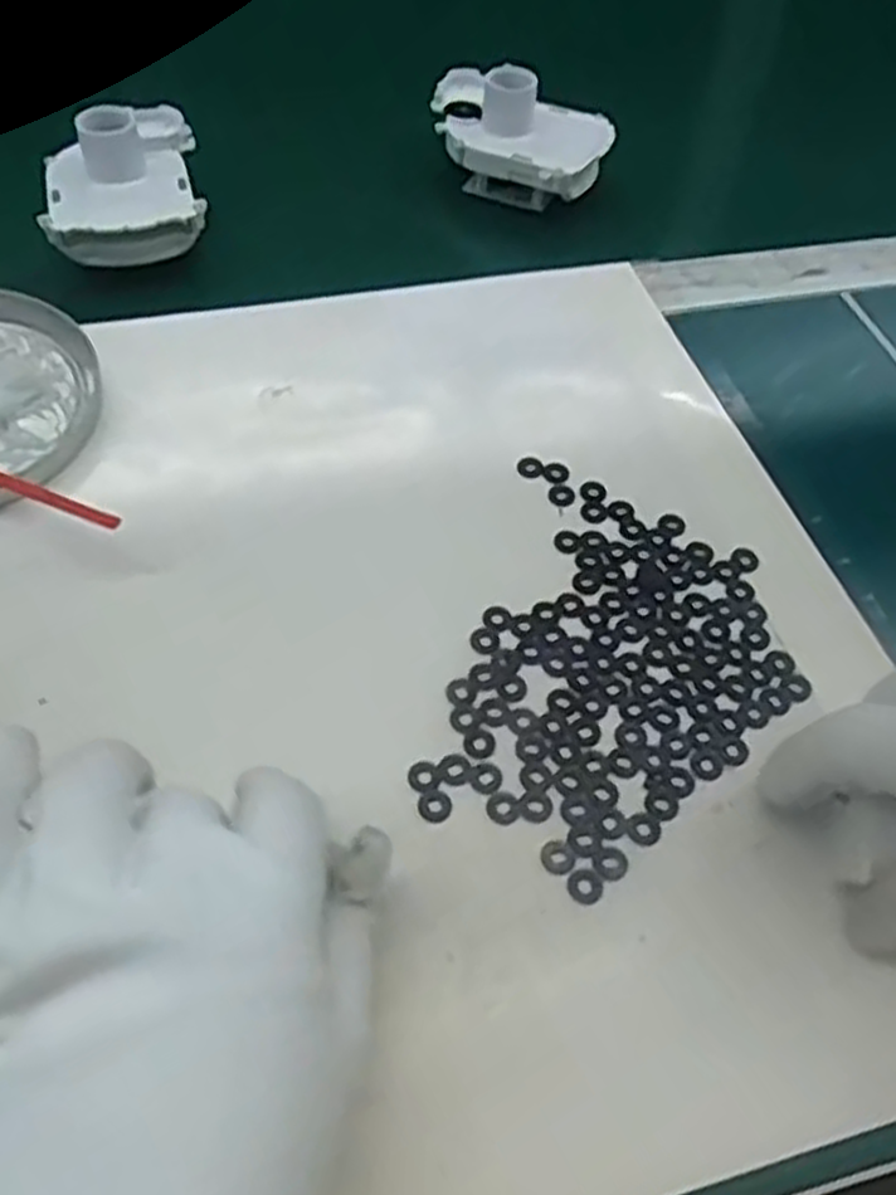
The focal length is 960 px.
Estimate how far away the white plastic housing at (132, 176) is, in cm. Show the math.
Edges: (37, 217), (206, 217)
Real size ≈ 8.1 cm
Size in pixels = 206 - 37 = 169 px
Distance = focal length · real size / size in pixels = 960 · 8.1 / 169 = 46.0 cm
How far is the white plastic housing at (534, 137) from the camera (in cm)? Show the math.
Edges: (435, 130), (616, 130)
Real size ≈ 9.7 cm
Size in pixels = 616 - 435 = 181 px
Distance = focal length · real size / size in pixels = 960 · 9.7 / 181 = 51.4 cm
